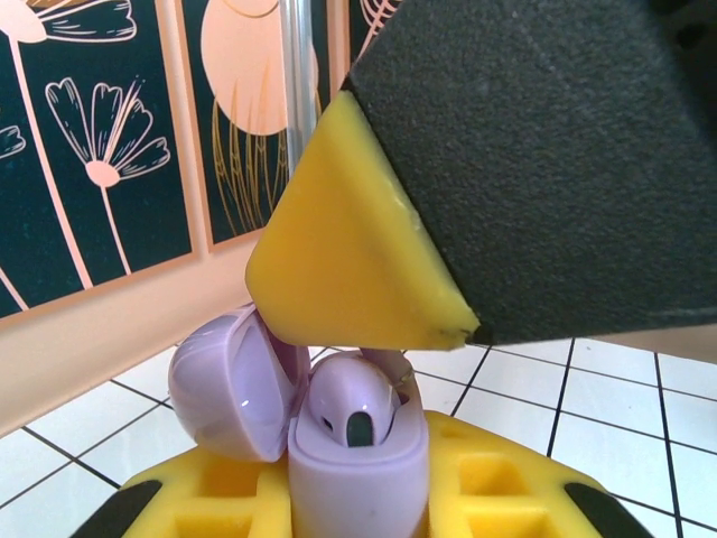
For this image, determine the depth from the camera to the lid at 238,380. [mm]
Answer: about 63mm
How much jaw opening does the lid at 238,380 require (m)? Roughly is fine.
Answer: about 0.02m
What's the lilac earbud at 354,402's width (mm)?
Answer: about 15mm
